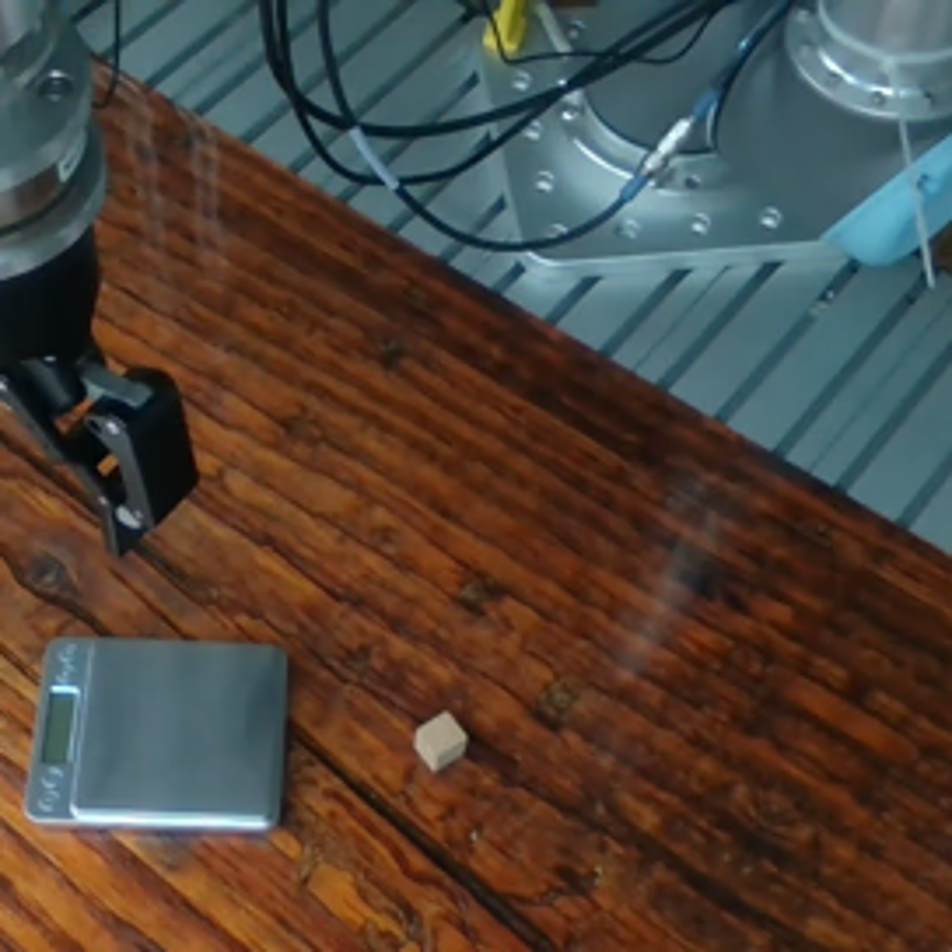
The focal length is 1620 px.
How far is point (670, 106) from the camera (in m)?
0.950
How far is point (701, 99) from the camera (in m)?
0.923
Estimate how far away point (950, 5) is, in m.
0.769
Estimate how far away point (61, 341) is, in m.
0.537
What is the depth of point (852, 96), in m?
0.829
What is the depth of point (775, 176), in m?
0.911
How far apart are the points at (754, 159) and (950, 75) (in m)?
0.128
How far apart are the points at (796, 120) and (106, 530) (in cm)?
48.3
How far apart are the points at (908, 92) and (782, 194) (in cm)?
10.8
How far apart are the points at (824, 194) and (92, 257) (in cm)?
50.9
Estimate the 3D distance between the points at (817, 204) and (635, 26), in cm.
15.1
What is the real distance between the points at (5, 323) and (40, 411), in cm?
5.5
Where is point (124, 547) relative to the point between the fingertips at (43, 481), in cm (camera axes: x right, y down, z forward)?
3.5, 2.8, -2.3
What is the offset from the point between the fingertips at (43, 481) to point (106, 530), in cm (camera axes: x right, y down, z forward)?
3.0, 2.2, -3.5
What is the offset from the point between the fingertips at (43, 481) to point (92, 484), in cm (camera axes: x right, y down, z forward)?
2.9, 0.7, -6.2
